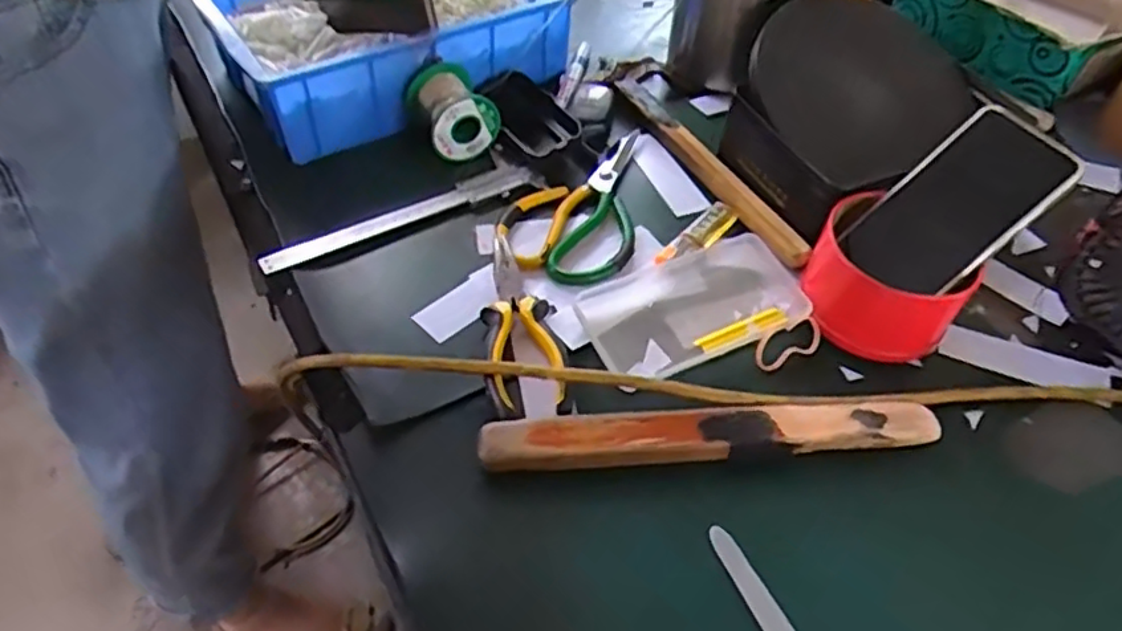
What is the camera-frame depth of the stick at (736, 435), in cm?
45.0
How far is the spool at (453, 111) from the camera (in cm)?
62.0
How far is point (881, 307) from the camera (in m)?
0.477
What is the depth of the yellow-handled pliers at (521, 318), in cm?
49.5
